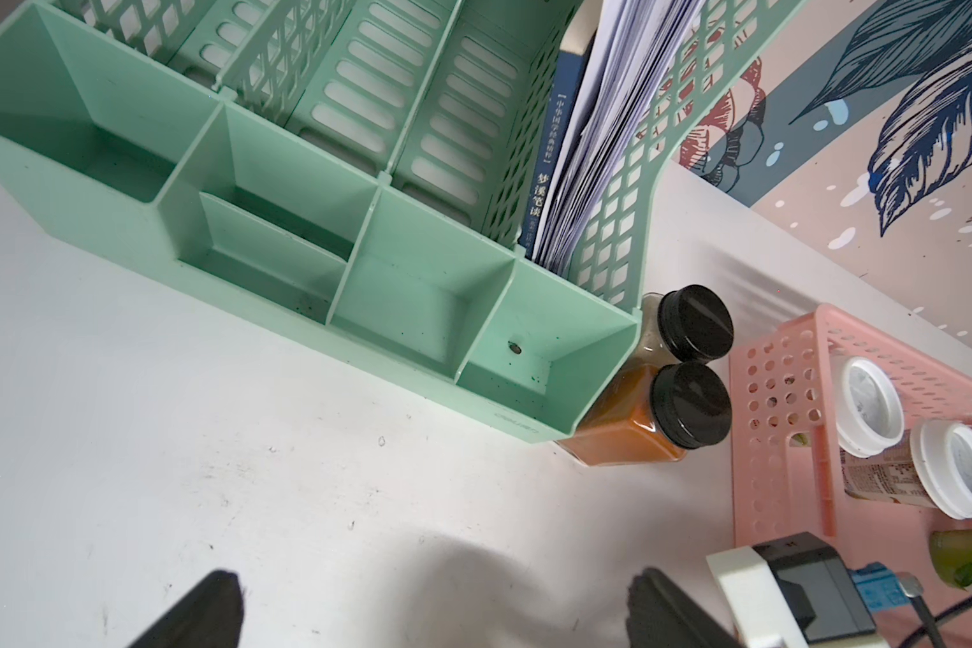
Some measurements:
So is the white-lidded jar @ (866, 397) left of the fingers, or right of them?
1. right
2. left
1. right
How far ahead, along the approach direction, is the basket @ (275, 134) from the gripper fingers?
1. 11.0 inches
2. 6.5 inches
2. 6.5 inches
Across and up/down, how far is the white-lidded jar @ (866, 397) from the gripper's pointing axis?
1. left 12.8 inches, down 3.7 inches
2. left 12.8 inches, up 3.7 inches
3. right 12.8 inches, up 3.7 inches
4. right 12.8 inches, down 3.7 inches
4. right 12.8 inches, down 3.7 inches
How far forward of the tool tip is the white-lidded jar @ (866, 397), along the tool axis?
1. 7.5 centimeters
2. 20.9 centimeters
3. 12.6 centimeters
2. 20.9 centimeters
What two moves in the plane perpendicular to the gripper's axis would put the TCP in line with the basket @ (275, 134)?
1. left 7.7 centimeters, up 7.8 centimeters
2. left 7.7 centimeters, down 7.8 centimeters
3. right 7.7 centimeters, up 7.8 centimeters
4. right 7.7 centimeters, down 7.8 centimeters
1. left 7.7 centimeters, up 7.8 centimeters
